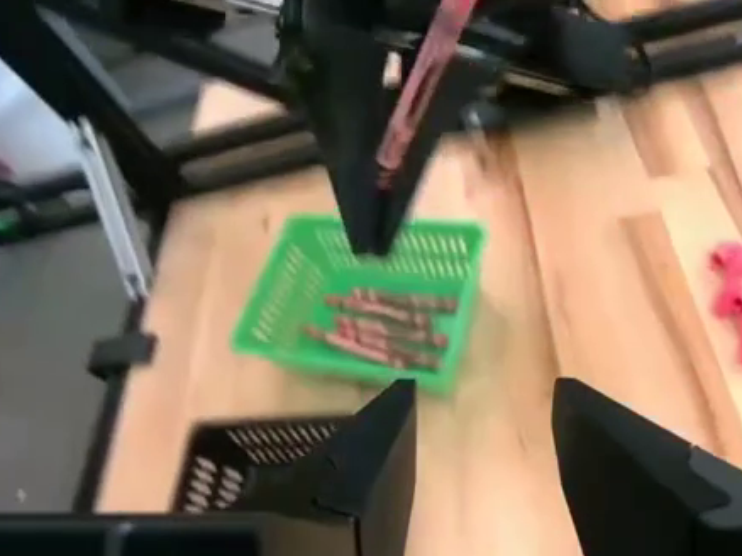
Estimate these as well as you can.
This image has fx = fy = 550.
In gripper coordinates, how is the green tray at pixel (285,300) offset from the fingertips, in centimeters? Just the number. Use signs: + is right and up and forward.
-12, -8, 28
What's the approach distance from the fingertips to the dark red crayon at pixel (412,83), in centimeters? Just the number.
11
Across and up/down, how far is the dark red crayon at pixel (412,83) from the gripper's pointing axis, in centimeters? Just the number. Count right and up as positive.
-2, 6
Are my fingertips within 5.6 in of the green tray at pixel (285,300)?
no
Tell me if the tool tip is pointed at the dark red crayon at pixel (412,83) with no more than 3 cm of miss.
no
